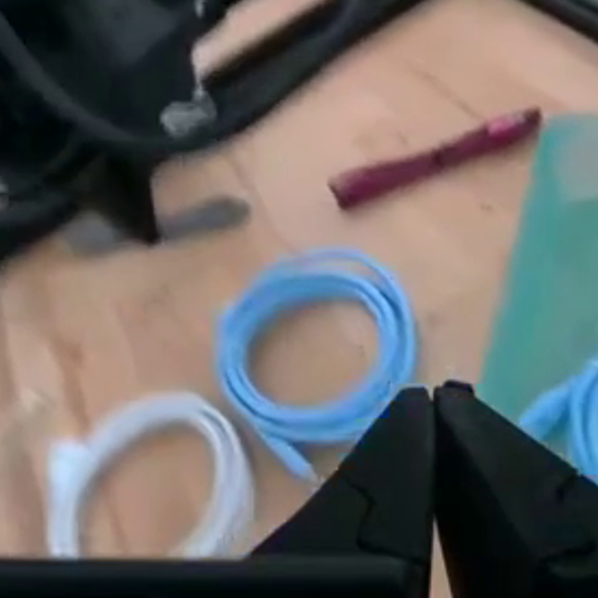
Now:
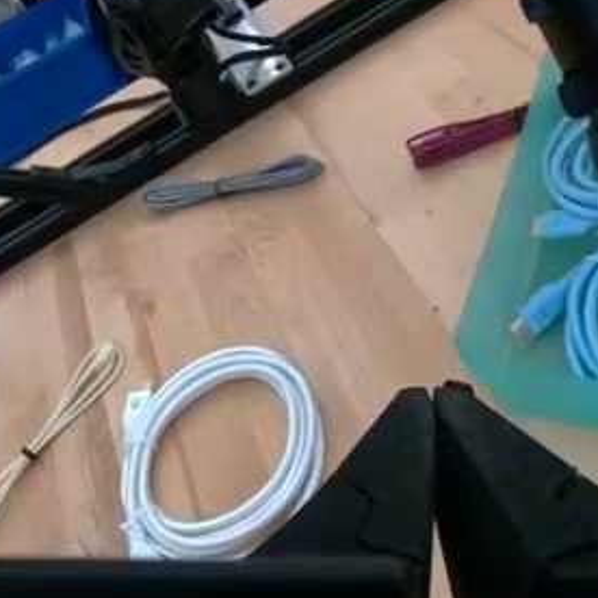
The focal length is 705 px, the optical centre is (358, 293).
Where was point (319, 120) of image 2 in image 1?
[244, 159]
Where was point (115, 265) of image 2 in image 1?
[40, 309]
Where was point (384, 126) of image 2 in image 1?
[309, 167]
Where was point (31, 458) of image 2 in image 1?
out of view
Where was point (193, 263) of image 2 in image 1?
[121, 306]
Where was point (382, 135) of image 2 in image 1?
[308, 174]
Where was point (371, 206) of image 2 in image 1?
[298, 247]
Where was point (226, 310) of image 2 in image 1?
[154, 355]
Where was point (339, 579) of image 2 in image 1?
on the gripper
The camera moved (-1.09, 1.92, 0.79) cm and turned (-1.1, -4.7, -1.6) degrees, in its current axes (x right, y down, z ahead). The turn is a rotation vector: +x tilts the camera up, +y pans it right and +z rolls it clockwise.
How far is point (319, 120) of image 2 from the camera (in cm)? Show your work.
Match in image 1: (244, 159)
Lens distortion: small
Without the rotation = (244, 159) rotated by (1.1, 4.7, 1.6) degrees = (306, 144)
Shift in y = 144 - 120 = 24 px
Pixels from centre = 144 - 293 = -149 px
Depth = (focal length × move down - pixels from centre × move ahead) / shift = (705 × 1.92 - (-149) × 0.79) / 24 = (1353.6 - (-117.71)) / 24 = 1471.31 / 24 = 61.3 cm
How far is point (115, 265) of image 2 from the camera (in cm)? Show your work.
Match in image 1: (40, 309)
Lens distortion: small
Without the rotation = (40, 309) rotated by (1.1, 4.7, 1.6) degrees = (107, 287)
Shift in y = 287 - 265 = 22 px
Pixels from centre = 287 - 293 = -6 px
Depth = (focal length × move down - pixels from centre × move ahead) / shift = (705 × 1.92 - (-6) × 0.79) / 22 = (1353.6 - (-4.74)) / 22 = 1358.34 / 22 = 61.7 cm
